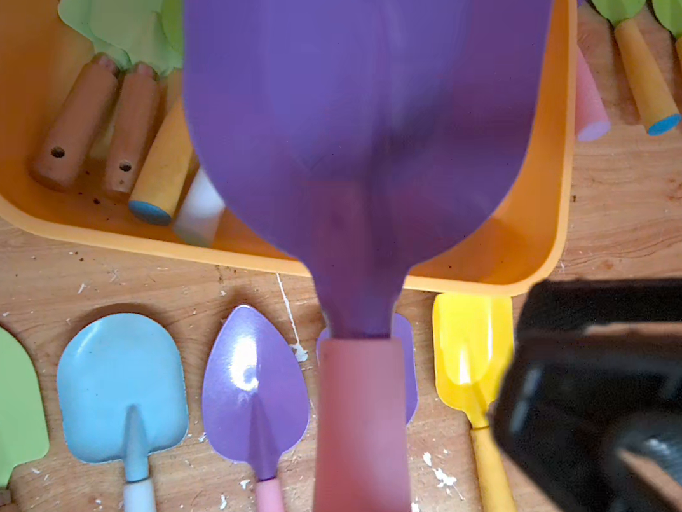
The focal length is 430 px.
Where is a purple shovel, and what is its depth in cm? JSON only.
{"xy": [256, 396], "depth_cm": 29.6}
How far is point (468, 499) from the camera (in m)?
0.337
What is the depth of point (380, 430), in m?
0.083
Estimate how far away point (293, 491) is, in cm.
30.7
